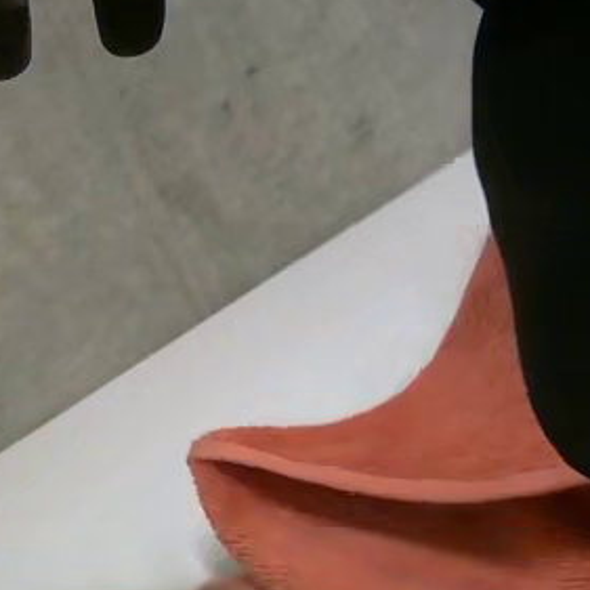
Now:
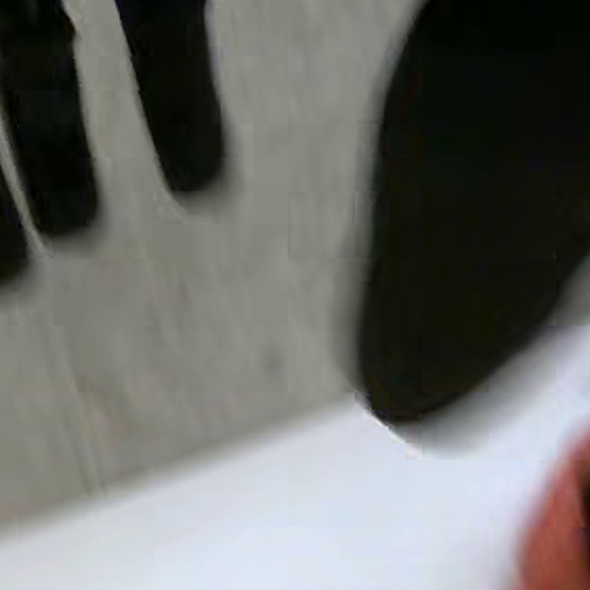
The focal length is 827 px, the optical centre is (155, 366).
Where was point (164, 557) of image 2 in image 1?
[304, 344]
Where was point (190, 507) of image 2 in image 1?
[313, 293]
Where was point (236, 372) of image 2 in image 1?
[324, 147]
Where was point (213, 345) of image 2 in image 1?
[294, 122]
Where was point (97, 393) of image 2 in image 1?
[182, 202]
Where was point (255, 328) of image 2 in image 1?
[335, 93]
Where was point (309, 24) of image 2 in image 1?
out of view
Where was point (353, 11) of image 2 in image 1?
out of view
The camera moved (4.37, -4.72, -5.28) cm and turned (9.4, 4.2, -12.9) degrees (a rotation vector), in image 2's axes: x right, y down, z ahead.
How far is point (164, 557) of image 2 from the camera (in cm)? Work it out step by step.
Match in image 1: (304, 344)
Lens distortion: small
Corrected for the turn = (304, 344) rotated by (-9.4, -4.2, 12.9) degrees = (230, 506)
Shift in x = 230 − 164 = 66 px
Pixels from centre = 230 − 155 = 75 px
Depth = (focal length × move right − pixels from centre × move ahead) / shift = (827 × 4.37 − 75 × (-5.28)) / 66 = (3613.99 − (-396)) / 66 = 4009.99 / 66 = 60.8 cm
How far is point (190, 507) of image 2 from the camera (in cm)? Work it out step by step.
Match in image 1: (313, 293)
Lens distortion: small
Corrected for the turn = (313, 293) rotated by (-9.4, -4.2, 12.9) degrees = (249, 458)
Shift in x = 249 − 190 = 59 px
Pixels from centre = 249 − 155 = 94 px
Depth = (focal length × move right − pixels from centre × move ahead) / shift = (827 × 4.37 − 94 × (-5.28)) / 59 = (3613.99 − (-496.32)) / 59 = 4110.31 / 59 = 69.7 cm
